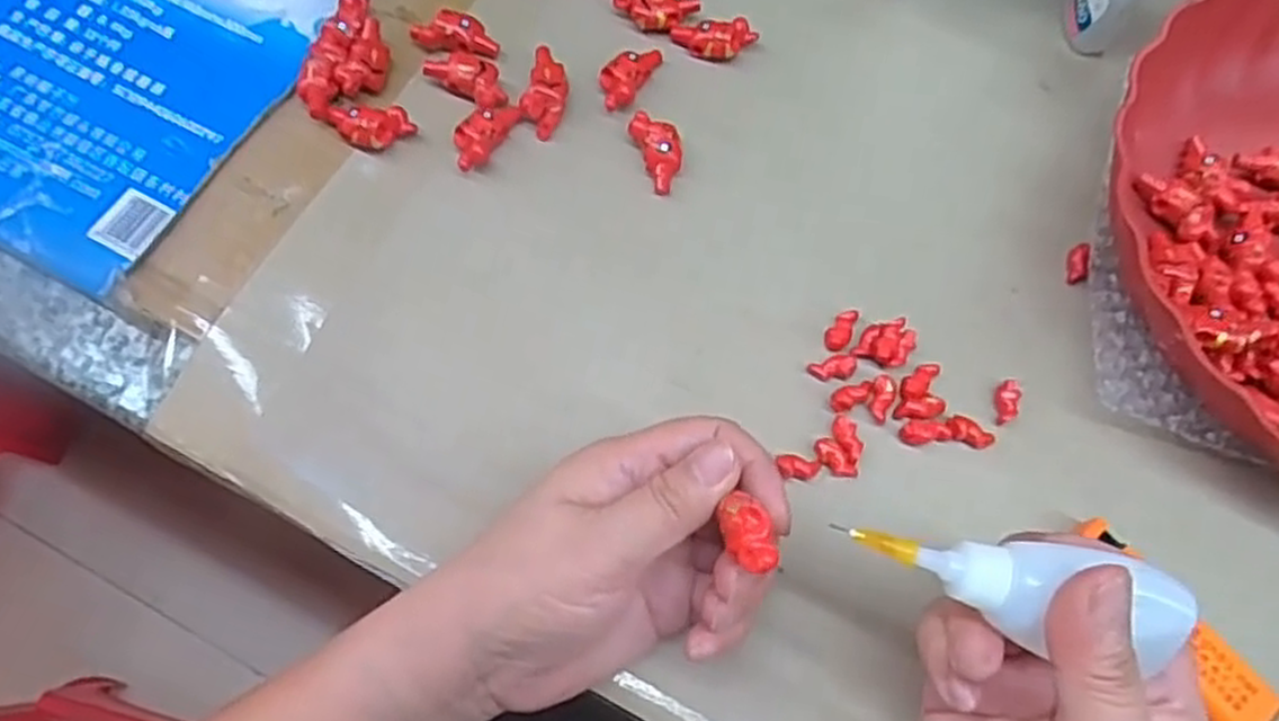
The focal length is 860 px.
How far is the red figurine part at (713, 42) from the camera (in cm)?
39.1
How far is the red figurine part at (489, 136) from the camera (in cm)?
36.9
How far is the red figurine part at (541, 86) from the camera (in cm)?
37.9
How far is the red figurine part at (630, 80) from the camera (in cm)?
38.4
